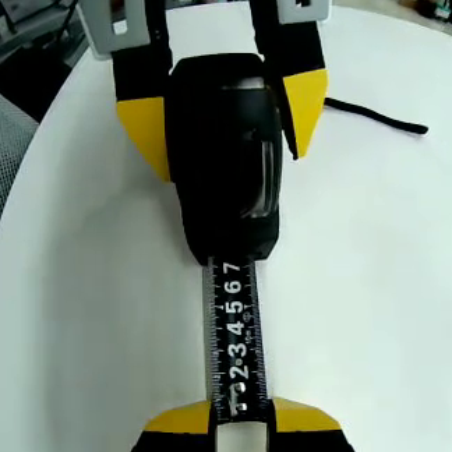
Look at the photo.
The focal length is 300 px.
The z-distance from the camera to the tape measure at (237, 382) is 11.7 cm.
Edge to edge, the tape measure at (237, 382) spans 2.3 cm.
